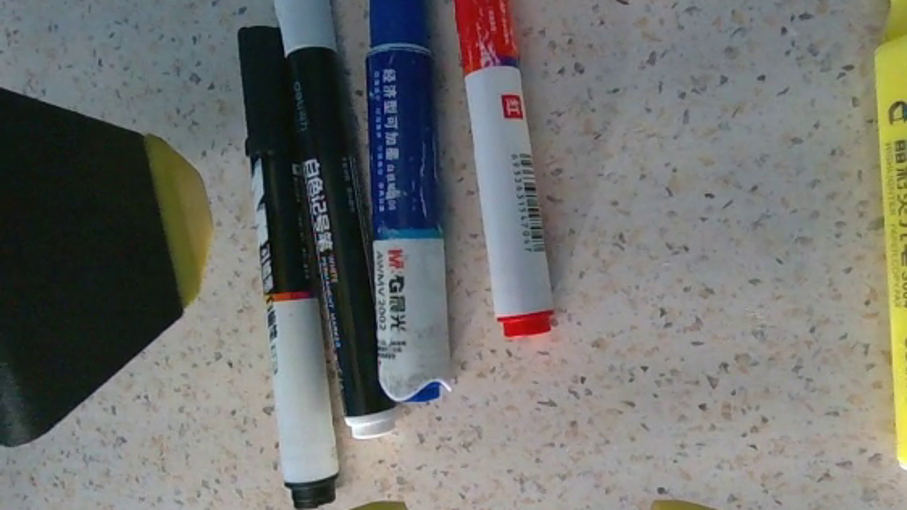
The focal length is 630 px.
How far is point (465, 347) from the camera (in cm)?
18.4
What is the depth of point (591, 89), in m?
0.166
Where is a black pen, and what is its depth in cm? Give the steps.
Location: (334, 220)
Endpoints: (305, 193), (358, 185)
Span in the image = √((358 − 305)² + (193 − 185)²) = 54 px
Physical span ≈ 1.5 cm
Depth = focal length × physical span / span in the image = 630 × 1.5 / 54 = 17.5 cm
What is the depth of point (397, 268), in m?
0.167
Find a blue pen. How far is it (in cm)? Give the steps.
Location: (399, 66)
Endpoints: (371, 163), (436, 159)
Span in the image = √((436 − 371)² + (163 − 159)²) = 65 px
Physical span ≈ 1.7 cm
Depth = focal length × physical span / span in the image = 630 × 1.7 / 65 = 16.5 cm
